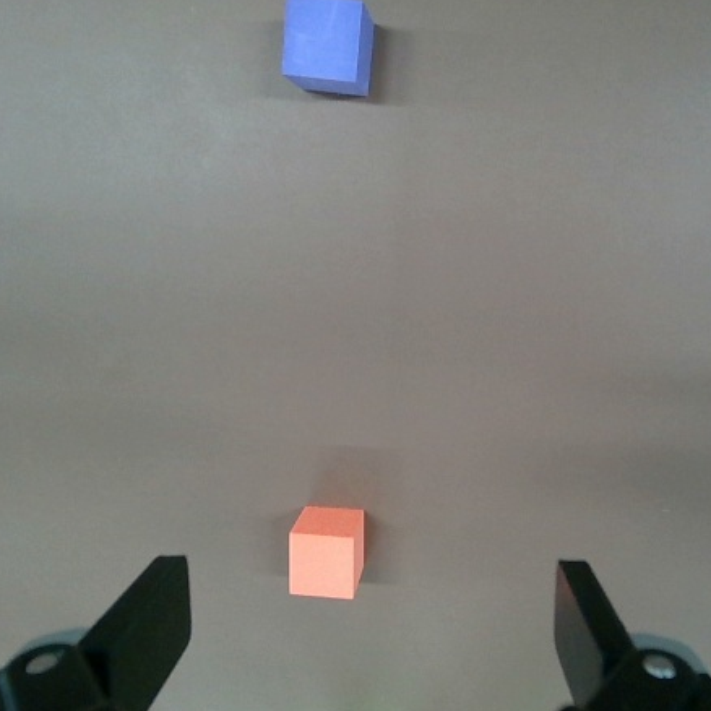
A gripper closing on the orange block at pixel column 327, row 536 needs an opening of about 0.07 meters.
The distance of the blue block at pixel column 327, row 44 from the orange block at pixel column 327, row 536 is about 0.42 meters.
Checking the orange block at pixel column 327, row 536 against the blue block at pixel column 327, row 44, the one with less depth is the blue block.
